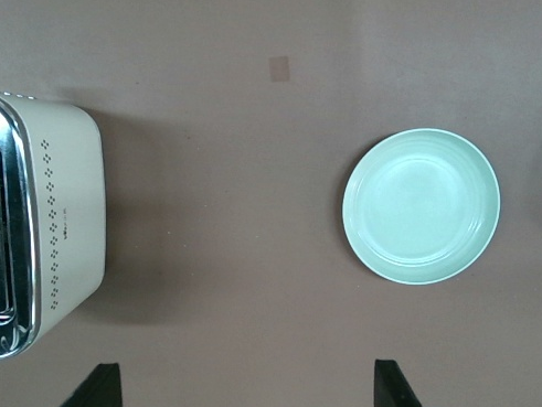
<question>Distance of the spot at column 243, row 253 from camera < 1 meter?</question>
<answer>Yes</answer>
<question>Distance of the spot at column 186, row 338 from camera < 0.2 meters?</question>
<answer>No</answer>
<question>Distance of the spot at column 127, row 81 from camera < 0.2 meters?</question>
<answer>No</answer>
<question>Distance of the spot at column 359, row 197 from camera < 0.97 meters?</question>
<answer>Yes</answer>
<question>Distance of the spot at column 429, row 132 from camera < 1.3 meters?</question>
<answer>Yes</answer>
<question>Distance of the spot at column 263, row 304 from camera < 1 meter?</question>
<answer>Yes</answer>
